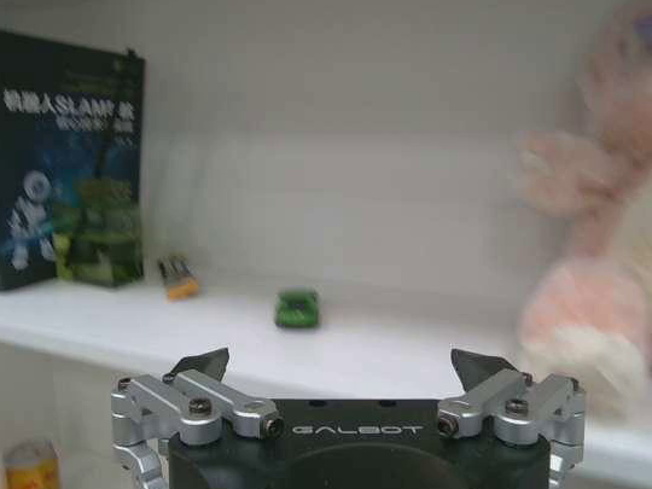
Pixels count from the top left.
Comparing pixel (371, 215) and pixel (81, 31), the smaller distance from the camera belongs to pixel (371, 215).
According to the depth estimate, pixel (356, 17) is 50.2 cm from the camera.
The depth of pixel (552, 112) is 45.0 cm.
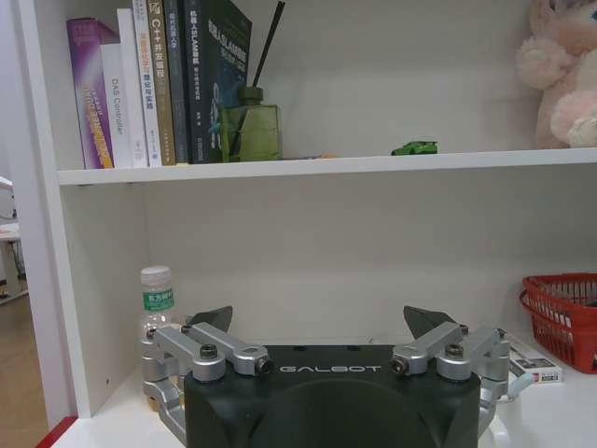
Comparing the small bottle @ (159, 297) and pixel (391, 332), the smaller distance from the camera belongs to the small bottle @ (159, 297).
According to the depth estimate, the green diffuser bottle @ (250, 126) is 56.6 cm from the camera.
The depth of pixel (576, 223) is 69.9 cm.
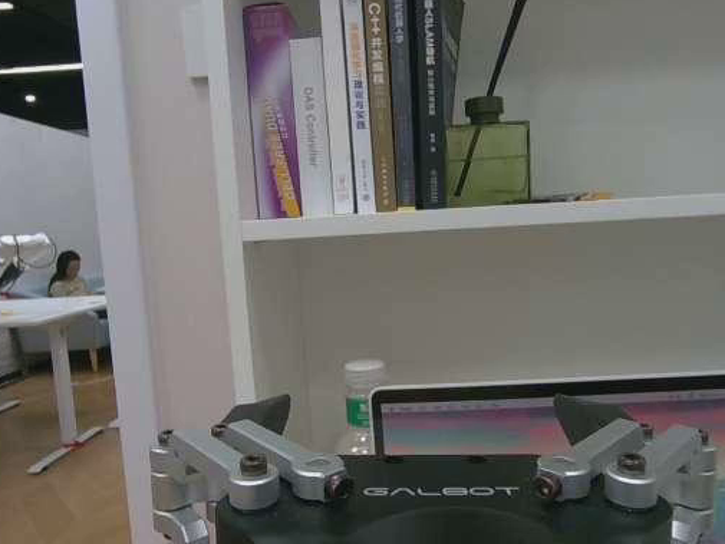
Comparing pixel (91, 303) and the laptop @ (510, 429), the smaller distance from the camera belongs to the laptop @ (510, 429).
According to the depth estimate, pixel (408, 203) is 53.9 cm from the camera.
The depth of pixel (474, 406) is 41.6 cm.
